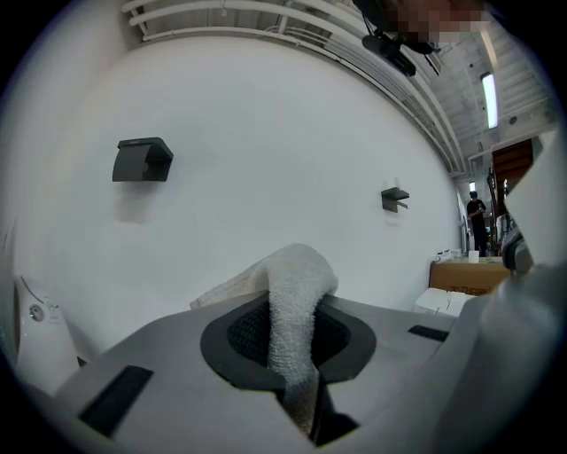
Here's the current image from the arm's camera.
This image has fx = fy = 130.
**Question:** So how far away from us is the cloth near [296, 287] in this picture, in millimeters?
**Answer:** about 78 millimeters

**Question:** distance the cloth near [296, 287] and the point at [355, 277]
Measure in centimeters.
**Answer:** about 60.4 centimeters

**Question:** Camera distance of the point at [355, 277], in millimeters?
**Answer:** about 547 millimeters

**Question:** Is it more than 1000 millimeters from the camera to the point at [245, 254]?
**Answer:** no

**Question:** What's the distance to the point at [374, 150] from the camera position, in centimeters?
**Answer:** about 71.2 centimeters

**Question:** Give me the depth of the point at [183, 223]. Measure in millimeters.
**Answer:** about 379 millimeters

